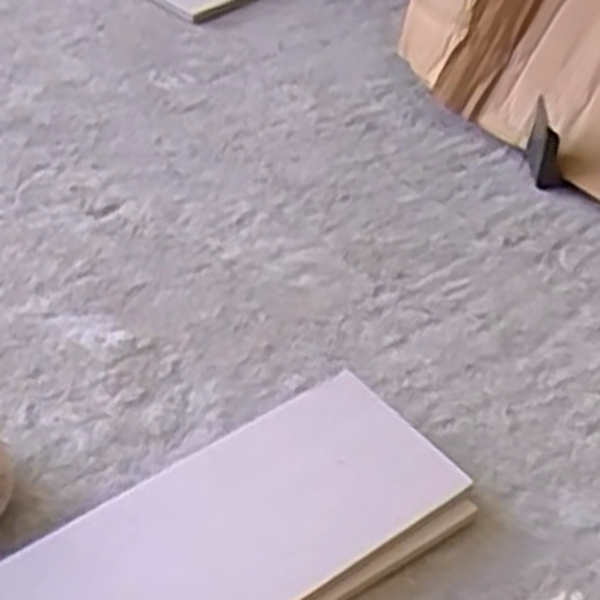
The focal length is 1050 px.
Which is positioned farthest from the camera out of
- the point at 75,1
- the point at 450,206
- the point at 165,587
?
the point at 75,1

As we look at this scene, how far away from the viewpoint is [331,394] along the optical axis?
66.0 cm

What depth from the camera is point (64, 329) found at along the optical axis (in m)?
0.729

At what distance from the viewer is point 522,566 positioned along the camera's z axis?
57.0 cm

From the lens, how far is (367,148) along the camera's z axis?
2.976 ft

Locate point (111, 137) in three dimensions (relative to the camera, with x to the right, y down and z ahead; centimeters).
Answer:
(-16.3, -13.8, 93.4)

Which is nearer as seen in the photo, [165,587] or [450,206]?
[165,587]

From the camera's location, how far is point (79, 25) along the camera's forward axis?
1.106 m

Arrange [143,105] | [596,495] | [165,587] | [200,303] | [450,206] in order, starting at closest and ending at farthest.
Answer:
1. [165,587]
2. [596,495]
3. [200,303]
4. [450,206]
5. [143,105]

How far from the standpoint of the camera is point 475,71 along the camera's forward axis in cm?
92.0

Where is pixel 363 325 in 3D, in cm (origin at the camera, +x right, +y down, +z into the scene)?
(4.4, 1.8, 72.9)

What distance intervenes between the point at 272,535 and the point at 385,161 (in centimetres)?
40.7

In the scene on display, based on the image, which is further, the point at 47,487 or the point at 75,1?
the point at 75,1

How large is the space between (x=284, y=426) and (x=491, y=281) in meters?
0.210

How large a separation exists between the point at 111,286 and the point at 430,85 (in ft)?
1.172

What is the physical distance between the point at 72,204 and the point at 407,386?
33.2 centimetres

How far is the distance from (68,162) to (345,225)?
0.254 m

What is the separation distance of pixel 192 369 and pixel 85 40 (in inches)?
20.04

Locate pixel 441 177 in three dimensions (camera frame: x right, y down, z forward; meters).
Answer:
(0.115, -0.098, 0.870)

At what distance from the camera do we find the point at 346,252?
2.595 ft

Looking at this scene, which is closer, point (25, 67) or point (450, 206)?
point (450, 206)

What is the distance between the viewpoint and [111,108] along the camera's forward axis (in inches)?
38.12

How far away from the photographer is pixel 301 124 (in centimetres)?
94.4
